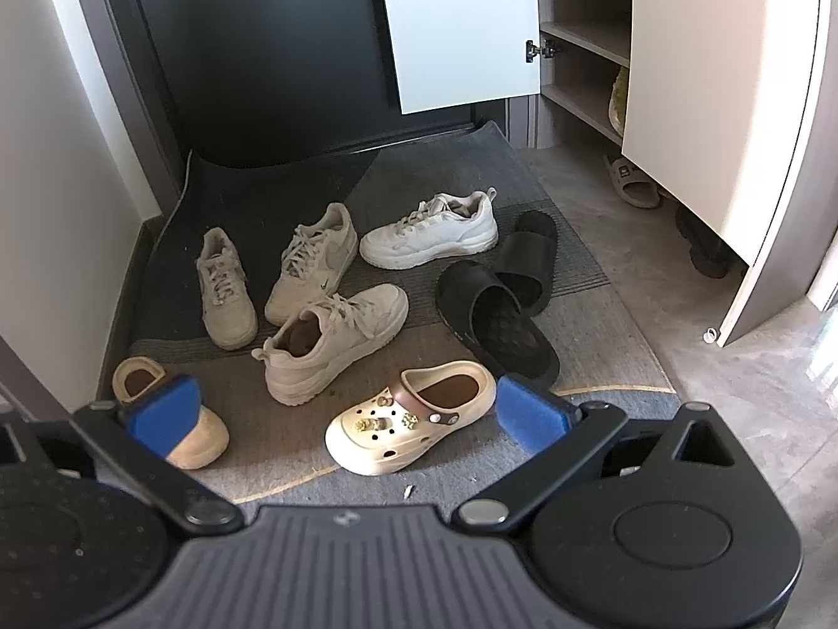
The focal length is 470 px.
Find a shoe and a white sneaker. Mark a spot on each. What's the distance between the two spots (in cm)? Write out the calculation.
Shoe: at (332, 332), depth ~ 71.4 cm
White sneaker: at (443, 227), depth ~ 89.3 cm
Gap in the image plane ~ 27.2 cm
Depth gap = 89.3 - 71.4 = 17.9 cm
Distance = sqrt(gap in the image plane**2 + depth gap**2) = sqrt(27.2**2 + 17.9**2) = 32.6 cm
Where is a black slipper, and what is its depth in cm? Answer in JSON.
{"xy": [474, 304], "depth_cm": 72.6}
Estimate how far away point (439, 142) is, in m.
1.306
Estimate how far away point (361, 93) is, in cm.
127.0
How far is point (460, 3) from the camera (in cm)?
94.5
